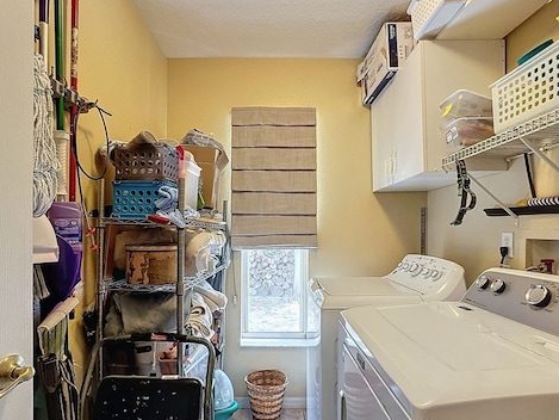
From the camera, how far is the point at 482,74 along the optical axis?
1963mm

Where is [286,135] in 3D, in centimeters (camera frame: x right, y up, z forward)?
(5, 52, 287)

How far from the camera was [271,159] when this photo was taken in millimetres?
2862

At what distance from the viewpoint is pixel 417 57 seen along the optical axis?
6.62 feet

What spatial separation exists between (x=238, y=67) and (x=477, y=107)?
1.83 metres

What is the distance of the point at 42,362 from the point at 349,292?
142 centimetres

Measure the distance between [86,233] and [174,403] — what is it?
0.74 metres

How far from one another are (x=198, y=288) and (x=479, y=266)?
1444 millimetres

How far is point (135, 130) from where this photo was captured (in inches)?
88.8

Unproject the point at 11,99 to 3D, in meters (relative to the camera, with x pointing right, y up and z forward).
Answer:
(-0.50, 0.21, 0.77)

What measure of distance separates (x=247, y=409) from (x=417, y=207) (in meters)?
1.89

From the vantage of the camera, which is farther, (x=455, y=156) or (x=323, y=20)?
(x=323, y=20)

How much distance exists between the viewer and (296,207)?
9.34 feet

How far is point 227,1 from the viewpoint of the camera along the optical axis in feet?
7.38

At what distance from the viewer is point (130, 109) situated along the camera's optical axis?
2.18 m

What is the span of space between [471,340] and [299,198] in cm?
188

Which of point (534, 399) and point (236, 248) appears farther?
point (236, 248)

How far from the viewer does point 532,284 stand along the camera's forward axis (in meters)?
1.27

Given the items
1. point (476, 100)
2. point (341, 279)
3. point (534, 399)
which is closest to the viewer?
point (534, 399)

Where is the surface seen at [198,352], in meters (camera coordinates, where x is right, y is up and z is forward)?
(-0.41, -0.72, 2.03)

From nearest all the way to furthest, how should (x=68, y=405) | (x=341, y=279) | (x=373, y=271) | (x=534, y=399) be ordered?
(x=534, y=399) → (x=68, y=405) → (x=341, y=279) → (x=373, y=271)

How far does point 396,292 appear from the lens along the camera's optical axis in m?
2.05

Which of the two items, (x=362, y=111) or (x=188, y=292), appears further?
(x=362, y=111)
